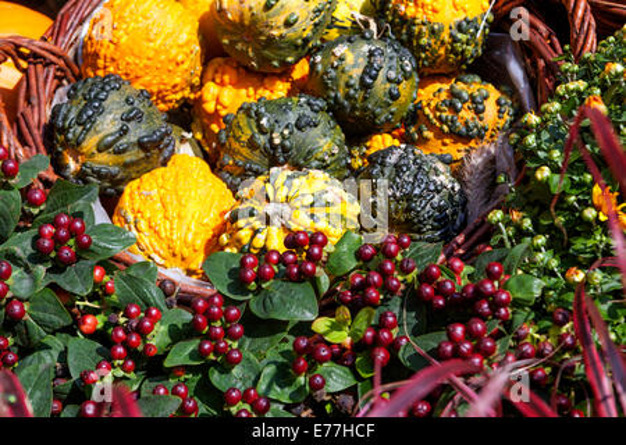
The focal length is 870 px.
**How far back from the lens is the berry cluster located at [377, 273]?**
The camera is 545 mm from the berry cluster located at [377, 273].

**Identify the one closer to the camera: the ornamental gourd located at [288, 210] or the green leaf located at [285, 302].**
Going with the green leaf.

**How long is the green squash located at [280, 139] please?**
It's about 100 mm long.

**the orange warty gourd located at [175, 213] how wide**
My estimate is 86 mm.

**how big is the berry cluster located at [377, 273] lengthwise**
I'd guess 58 mm.

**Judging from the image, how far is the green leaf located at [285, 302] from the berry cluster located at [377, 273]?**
My estimate is 60 mm.

